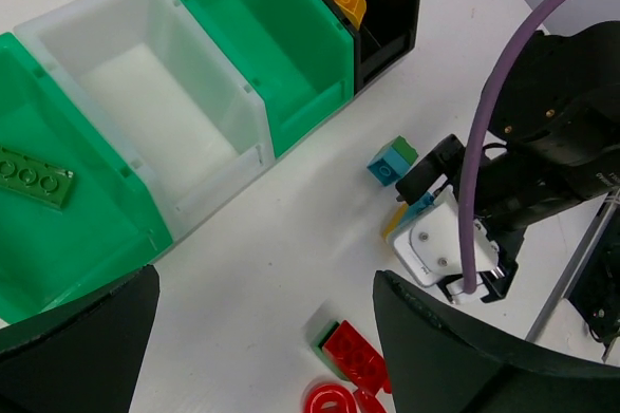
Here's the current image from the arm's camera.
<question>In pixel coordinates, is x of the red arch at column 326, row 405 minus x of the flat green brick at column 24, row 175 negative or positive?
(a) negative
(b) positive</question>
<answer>(b) positive</answer>
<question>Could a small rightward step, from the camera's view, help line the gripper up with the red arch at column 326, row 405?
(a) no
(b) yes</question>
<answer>(b) yes</answer>
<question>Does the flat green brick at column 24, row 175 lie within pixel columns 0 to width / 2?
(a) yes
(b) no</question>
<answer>(a) yes</answer>
